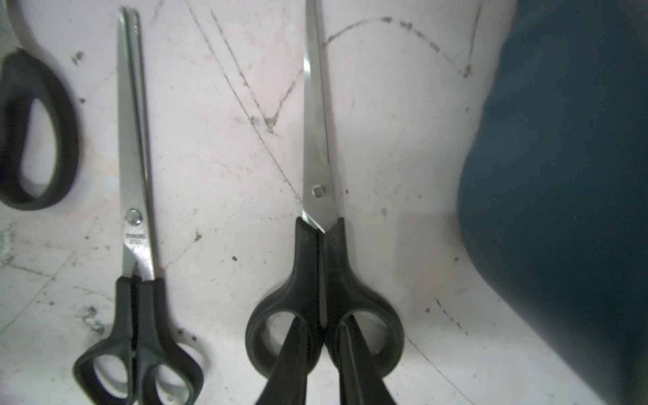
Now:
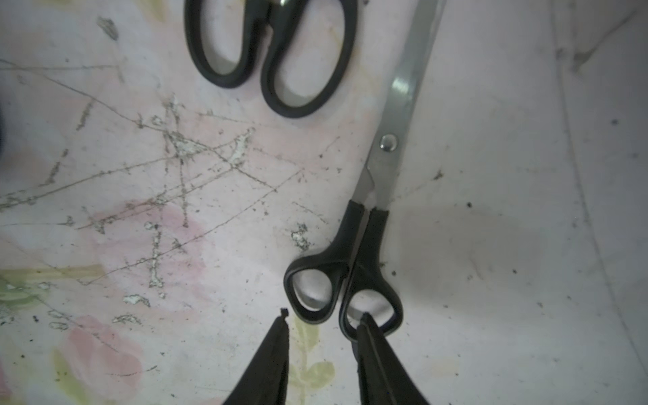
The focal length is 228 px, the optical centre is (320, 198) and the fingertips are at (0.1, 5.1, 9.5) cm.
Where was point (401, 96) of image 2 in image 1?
[128, 174]
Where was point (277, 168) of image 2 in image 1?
[49, 256]
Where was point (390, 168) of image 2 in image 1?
[144, 239]
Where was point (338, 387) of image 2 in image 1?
out of view
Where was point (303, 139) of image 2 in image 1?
[65, 224]
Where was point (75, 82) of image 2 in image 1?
out of view
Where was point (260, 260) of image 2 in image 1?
[60, 353]
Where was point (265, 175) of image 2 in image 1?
[39, 265]
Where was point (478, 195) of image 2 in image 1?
[238, 248]
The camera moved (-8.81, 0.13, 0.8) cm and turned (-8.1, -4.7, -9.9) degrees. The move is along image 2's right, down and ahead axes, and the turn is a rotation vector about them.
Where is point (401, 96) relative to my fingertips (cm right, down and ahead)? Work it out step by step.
Same point in image 1: (128, 174)
Lens distortion: small
With the camera's turn undone = (128, 174) rotated by (8.1, 4.7, 9.9) degrees = (161, 113)
Parallax in x = 161 - 401 = -240 px
Pixels from centre = 161 - 320 = -159 px
Depth = (focal length * move right - pixels from centre * move ahead) / parallax = (228 * (-8.81) - (-159) * 0.8) / (-240) = (-2008.68 - (-127.2)) / (-240) = -1881.48 / (-240) = 7.8 cm
Right of the camera: about 2.8 cm
Down from the camera: about -3.3 cm
From the fingertips = (right, down, depth) - fingertips = (2.8, -3.3, 7.8) - (0.1, 5.1, 9.5) = (2.7, -8.4, -1.7) cm
Between the fingers? no
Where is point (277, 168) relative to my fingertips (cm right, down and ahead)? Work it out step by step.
Same point in image 1: (49, 256)
Lens distortion: small
With the camera's turn undone = (49, 256) rotated by (8.1, 4.7, 9.9) degrees = (90, 178)
Parallax in x = 90 - 277 = -187 px
Pixels from centre = 90 - 320 = -230 px
Depth = (focal length * move right - pixels from centre * move ahead) / parallax = (228 * (-8.81) - (-230) * 0.8) / (-187) = (-2008.68 - (-184)) / (-187) = -1824.68 / (-187) = 9.8 cm
Right of the camera = (x - centre x) * depth / focal length = (277 - 320) * 9.8 / 228 = -1.8 cm
Down from the camera = (y - centre y) * depth / focal length = (168 - 198) * 9.8 / 228 = -1.3 cm
From the fingertips = (right, down, depth) - fingertips = (-1.8, -1.3, 9.8) - (0.1, 5.1, 9.5) = (-1.9, -6.4, 0.3) cm
Between the fingers? no
